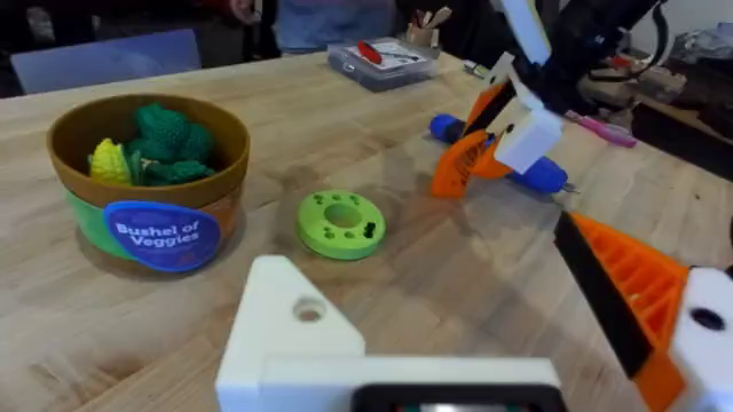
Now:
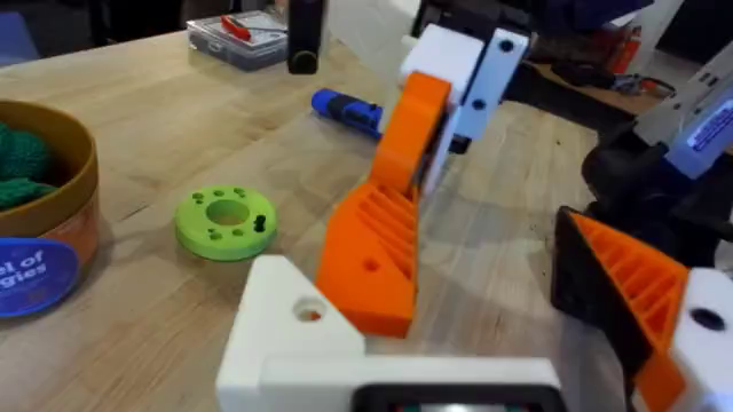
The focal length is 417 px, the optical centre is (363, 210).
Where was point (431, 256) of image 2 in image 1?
[534, 293]
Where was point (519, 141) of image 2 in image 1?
[649, 189]
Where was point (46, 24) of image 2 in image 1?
[209, 40]
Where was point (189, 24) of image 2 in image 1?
[329, 46]
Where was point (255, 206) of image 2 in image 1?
[367, 214]
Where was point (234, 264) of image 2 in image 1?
[342, 263]
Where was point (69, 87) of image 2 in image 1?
[227, 93]
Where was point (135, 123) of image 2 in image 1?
[275, 128]
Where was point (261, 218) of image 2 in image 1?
[371, 225]
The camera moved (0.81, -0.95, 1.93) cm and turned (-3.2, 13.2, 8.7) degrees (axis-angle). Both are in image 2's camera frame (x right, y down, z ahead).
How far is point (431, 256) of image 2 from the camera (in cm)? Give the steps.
In image 1: (534, 293)
Lens distortion: small
Without the rotation = (534, 293) rotated by (3.2, -13.2, -8.7) degrees = (437, 247)
Disparity in y = 247 - 256 = -9 px, too small to triangulate
Depth ≈ 43.3 cm
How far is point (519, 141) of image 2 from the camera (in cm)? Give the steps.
In image 1: (649, 189)
Lens distortion: small
Without the rotation = (649, 189) rotated by (3.2, -13.2, -8.7) degrees = (520, 138)
Disparity in y = 138 - 141 = -3 px, too small to triangulate
Depth ≈ 73.4 cm
